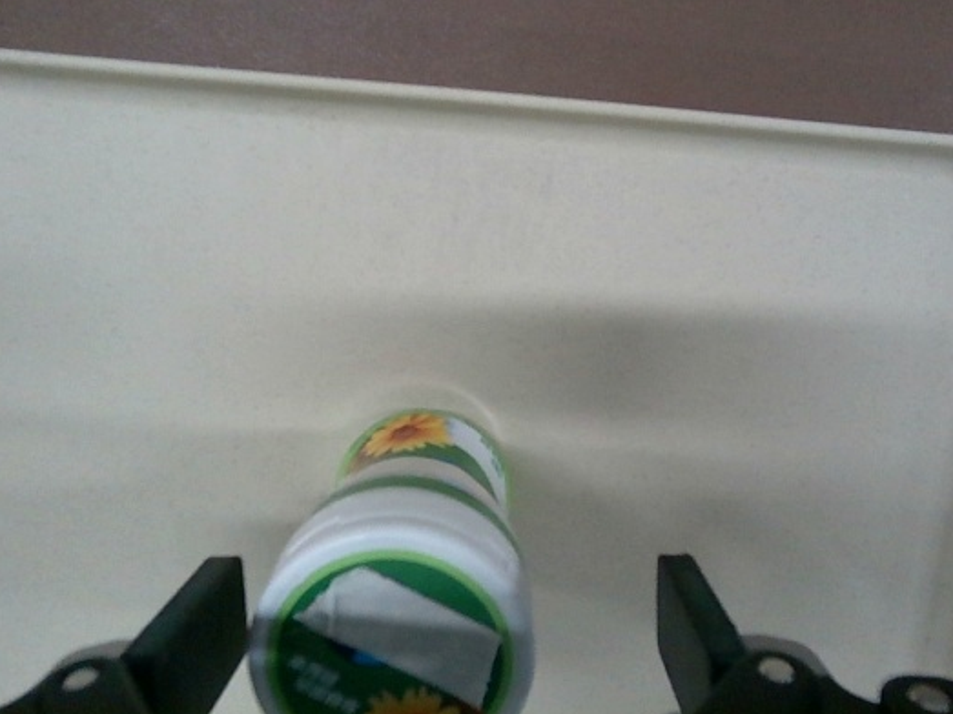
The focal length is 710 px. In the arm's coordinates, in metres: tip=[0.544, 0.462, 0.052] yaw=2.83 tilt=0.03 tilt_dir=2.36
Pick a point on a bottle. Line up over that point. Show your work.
Bottle: at (390, 647)
Spot straight below the gripper: (454, 560)
Gap right in the picture ≈ -0.009 m
Gap up in the picture ≈ 0.000 m
Picture right, in the arm's axes = (cos(yaw), sin(yaw)) = (cos(2.83), sin(2.83)) = (-0.952, 0.307)
Picture up, in the arm's axes = (-sin(yaw), cos(yaw)) = (-0.307, -0.952)
Move = gap right × picture right + gap up × picture up = -0.009 × (-0.952, 0.307) + 0.000 × (-0.307, -0.952) = (0.009, -0.003) m
Goal = tip + move = (0.544, 0.462) + (0.009, -0.003) = (0.553, 0.459) m
Distance to move = √(0.009² + (-0.003)²) = 0.009 m
Lined up already (within 0.02 m)? 0.009 < 0.02, so yes
